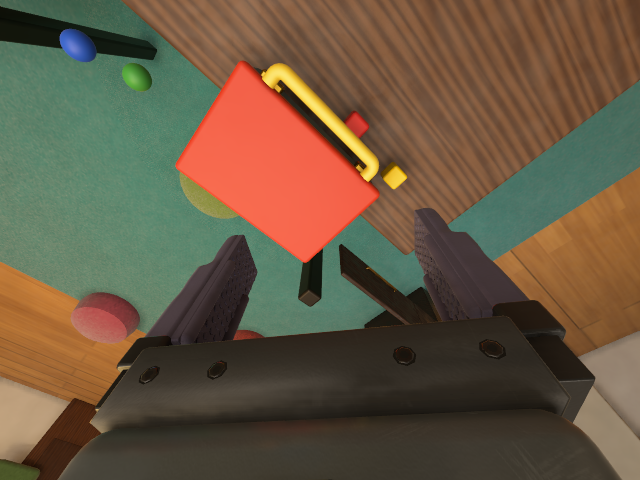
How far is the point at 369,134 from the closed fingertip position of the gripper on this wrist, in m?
0.360

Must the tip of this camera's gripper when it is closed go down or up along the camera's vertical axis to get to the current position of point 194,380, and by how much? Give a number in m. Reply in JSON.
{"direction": "down", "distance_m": 0.030}

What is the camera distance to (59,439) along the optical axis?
2.185 metres

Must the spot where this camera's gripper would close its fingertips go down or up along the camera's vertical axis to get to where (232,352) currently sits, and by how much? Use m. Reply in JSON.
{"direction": "down", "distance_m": 0.026}

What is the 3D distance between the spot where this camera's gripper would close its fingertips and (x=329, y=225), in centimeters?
28.7

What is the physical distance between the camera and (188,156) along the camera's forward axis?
38.7cm

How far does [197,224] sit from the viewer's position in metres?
1.438

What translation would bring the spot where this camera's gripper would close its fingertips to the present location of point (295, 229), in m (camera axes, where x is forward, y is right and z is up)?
(0.291, -0.047, 0.020)

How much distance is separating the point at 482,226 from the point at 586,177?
48.5 centimetres

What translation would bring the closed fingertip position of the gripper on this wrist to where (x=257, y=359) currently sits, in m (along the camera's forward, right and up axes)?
(-0.090, -0.020, -0.026)

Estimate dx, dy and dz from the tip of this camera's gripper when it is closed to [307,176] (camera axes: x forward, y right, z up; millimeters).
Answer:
(244, -24, 98)

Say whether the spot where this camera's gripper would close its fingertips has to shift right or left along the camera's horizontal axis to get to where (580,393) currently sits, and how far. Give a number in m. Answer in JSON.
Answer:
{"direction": "right", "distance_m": 0.052}

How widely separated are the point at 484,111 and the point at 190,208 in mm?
1350

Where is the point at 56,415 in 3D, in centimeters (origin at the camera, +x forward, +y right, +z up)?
(234.9, -234.1, -155.9)

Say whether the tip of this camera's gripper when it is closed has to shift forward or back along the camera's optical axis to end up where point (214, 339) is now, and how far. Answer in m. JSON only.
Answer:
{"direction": "back", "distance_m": 0.045}

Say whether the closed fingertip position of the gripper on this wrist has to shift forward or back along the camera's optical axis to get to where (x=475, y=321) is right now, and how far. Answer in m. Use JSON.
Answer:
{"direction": "back", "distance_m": 0.092}

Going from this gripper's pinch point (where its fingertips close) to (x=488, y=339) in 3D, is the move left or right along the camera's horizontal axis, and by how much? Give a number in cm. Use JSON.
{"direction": "right", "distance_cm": 3.1}

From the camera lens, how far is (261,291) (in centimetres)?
167.3

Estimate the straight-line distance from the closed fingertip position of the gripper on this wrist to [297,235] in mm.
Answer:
301

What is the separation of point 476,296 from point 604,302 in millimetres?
2402
